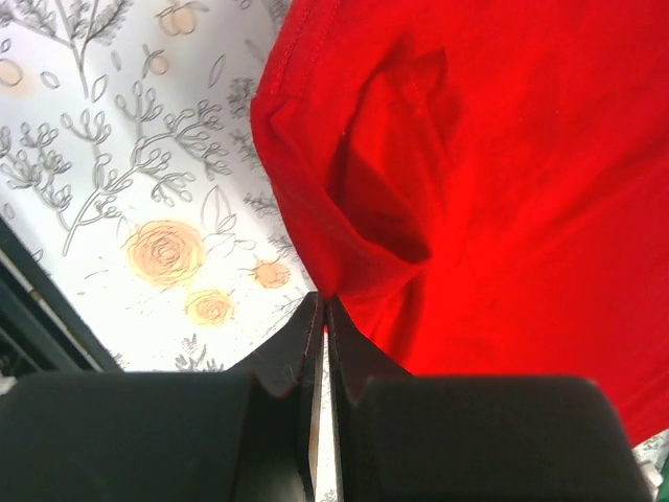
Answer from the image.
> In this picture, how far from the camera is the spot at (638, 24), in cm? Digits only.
21.1
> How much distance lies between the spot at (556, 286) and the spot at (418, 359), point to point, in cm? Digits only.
11.4
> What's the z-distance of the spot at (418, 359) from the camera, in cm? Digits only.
27.9
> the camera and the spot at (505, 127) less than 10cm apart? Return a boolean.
False
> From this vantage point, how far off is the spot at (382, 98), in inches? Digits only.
7.7
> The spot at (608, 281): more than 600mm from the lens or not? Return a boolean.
False
